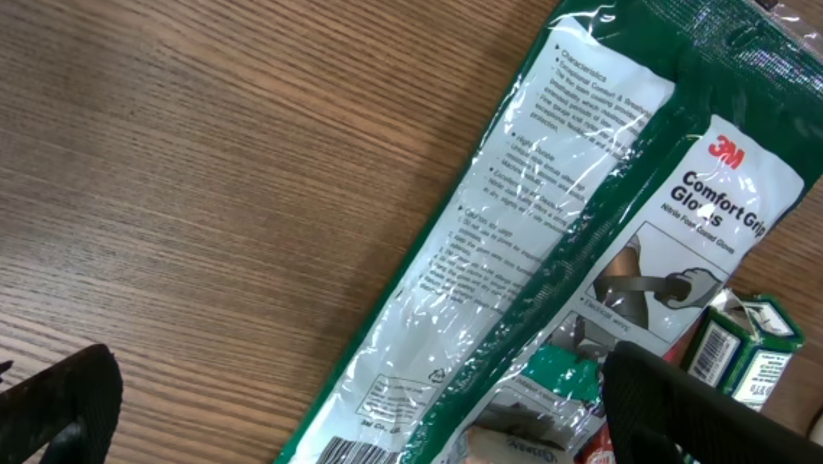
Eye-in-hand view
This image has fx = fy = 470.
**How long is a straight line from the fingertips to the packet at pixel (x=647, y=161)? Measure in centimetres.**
14.8 cm

